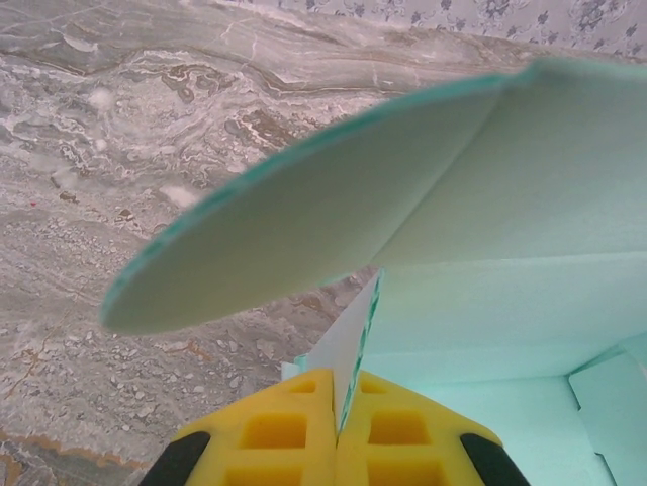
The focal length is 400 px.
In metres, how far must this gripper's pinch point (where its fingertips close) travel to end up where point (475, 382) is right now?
0.119

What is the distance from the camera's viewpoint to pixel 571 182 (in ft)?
0.217

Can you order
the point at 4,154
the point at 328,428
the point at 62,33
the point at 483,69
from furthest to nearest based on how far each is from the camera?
1. the point at 483,69
2. the point at 62,33
3. the point at 4,154
4. the point at 328,428

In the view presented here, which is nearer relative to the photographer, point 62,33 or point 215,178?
point 215,178

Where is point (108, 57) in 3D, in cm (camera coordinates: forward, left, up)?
(30.1, 16.9, 14.3)

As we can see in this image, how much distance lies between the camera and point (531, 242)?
3.31 inches

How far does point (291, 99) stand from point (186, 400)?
22.6 cm

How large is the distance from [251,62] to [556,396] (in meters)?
0.314

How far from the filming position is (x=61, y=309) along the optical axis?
18.7cm

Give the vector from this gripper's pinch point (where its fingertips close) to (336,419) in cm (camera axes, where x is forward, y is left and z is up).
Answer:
(-2.6, 0.0, 0.5)

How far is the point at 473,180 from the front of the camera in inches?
2.46

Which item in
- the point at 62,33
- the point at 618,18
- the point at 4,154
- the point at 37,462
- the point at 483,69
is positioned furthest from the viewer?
the point at 618,18

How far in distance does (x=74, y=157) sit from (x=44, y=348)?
0.122 metres

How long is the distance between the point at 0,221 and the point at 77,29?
194mm

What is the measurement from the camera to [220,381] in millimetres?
180

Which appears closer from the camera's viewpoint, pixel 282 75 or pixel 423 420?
pixel 423 420

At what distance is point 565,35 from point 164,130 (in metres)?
0.459

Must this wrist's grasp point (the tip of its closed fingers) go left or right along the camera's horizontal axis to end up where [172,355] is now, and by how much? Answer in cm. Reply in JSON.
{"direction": "left", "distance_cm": 7.4}

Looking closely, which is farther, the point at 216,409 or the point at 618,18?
the point at 618,18

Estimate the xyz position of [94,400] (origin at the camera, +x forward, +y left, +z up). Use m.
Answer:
(0.167, 0.100, -0.067)

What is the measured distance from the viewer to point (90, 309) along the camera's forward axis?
0.621ft

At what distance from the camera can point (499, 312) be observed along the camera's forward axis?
0.117m

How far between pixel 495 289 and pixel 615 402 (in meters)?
0.112

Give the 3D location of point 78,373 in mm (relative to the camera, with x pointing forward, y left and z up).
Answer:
(172, 110, -57)

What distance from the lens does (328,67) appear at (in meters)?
0.340

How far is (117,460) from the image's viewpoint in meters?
0.157

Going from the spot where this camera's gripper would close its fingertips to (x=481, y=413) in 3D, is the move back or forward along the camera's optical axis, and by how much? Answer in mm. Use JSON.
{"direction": "forward", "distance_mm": 88}
